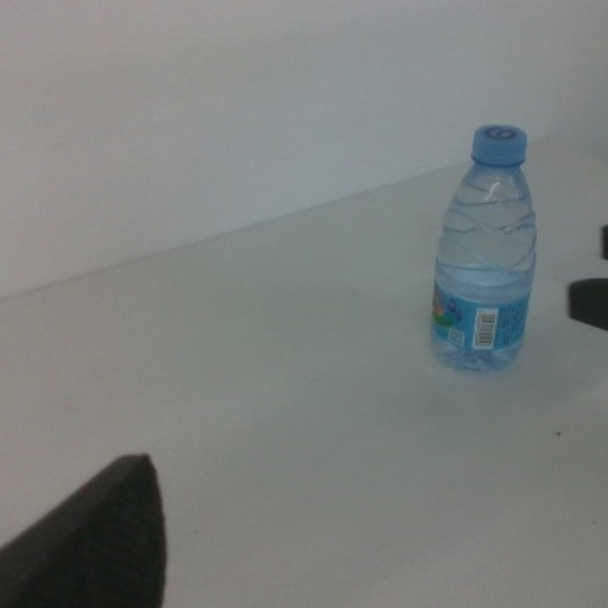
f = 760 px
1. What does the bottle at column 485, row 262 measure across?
About 6.0 centimeters
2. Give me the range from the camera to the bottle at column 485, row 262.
About 48.0 centimeters
